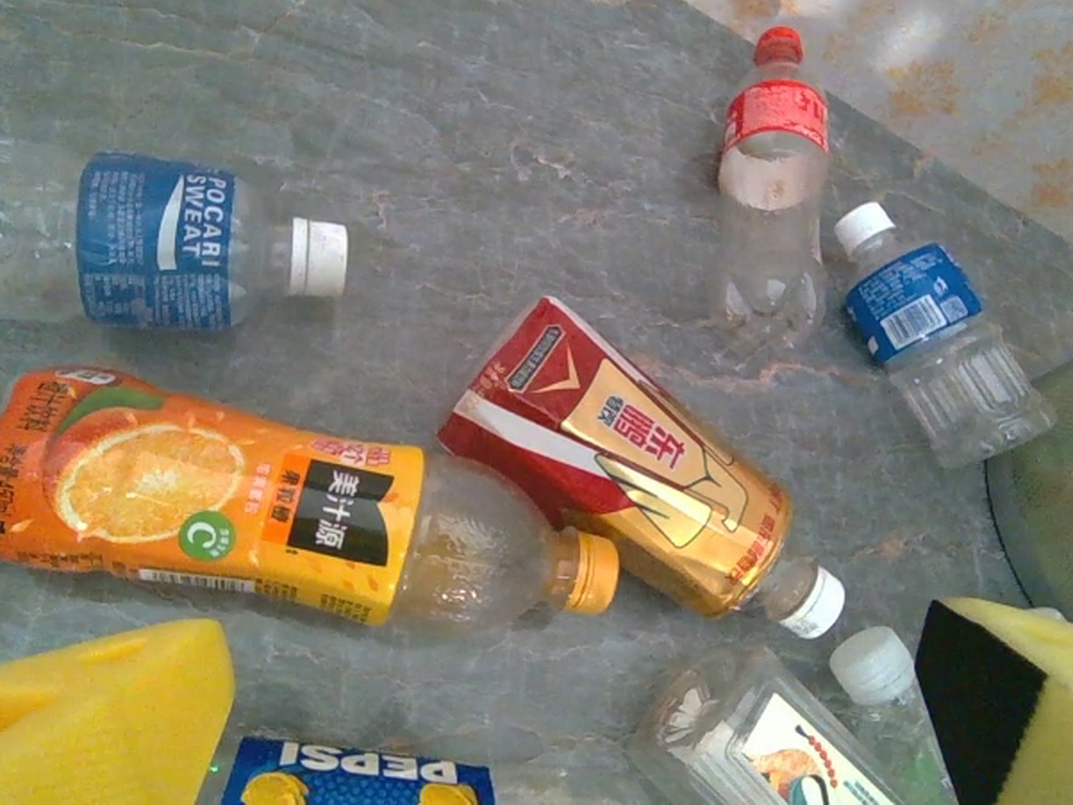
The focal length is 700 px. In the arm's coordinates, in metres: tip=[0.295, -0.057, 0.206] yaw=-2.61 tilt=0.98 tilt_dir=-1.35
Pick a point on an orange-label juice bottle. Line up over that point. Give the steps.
Orange-label juice bottle: pixel (129, 479)
Spot straight below the gripper: (359, 696)
Gap right in the picture ≈ -0.081 m
Gap up in the picture ≈ 0.054 m
Picture right, in the arm's axes = (cos(yaw), sin(yaw)) = (cos(-2.61), sin(-2.61)) = (-0.862, -0.507)
Picture up, in the arm's axes = (-sin(yaw), cos(yaw)) = (0.507, -0.862)
Move = gap right × picture right + gap up × picture up = -0.081 × (-0.862, -0.507) + 0.054 × (0.507, -0.862) = (0.097, -0.005) m
Goal = tip + move = (0.295, -0.057) + (0.097, -0.005) = (0.392, -0.062) m
Length of the move = √(0.097² + (-0.005)²) = 0.097 m
Already lined up (within 0.02 m)? 0.097 ≥ 0.02, so no
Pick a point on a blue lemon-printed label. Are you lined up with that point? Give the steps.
Blue lemon-printed label: pixel (918, 295)
Spot straight below the gripper: (359, 696)
Gap right in the picture ≈ 0.266 m
Gap up in the picture ≈ 0.201 m
Picture right, in the arm's axes = (cos(yaw), sin(yaw)) = (cos(-2.61), sin(-2.61)) = (-0.862, -0.507)
Picture up, in the arm's axes = (-sin(yaw), cos(yaw)) = (0.507, -0.862)
Move = gap right × picture right + gap up × picture up = 0.266 × (-0.862, -0.507) + 0.201 × (0.507, -0.862) = (-0.127, -0.308) m
Goal = tip + move = (0.295, -0.057) + (-0.127, -0.308) = (0.168, -0.365) m
Length of the move = √((-0.127)² + (-0.308)²) = 0.333 m
Lined up (within 0.02 m)? 0.333 ≥ 0.02, so no
